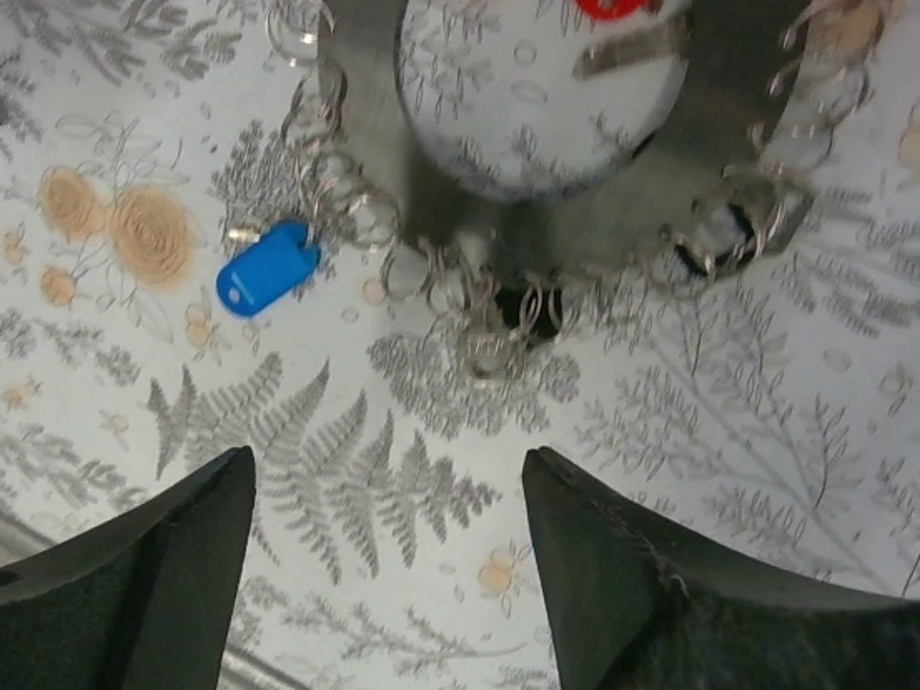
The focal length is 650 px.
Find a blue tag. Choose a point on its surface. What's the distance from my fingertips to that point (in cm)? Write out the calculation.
Where the fingertips would meet: at (390, 459), depth: about 14.9 cm
Blue tag: at (278, 263), depth: about 24.0 cm
Ahead = object depth - fingertip depth = 24.0 - 14.9 = 9.1 cm
Right of the fingertips: about -4.2 cm
Down from the fingertips: about -6.1 cm
Distance = sqrt(ahead^2 + right^2 + down^2) = sqrt(9.1^2 + (-4.2)^2 + (-6.1)^2) = 11.7 cm
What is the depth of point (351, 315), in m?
0.243
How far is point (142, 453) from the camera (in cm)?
30.0
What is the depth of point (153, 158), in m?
0.249
